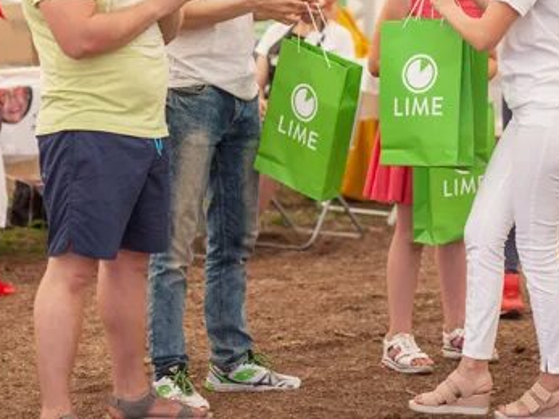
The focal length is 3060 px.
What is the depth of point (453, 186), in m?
8.605
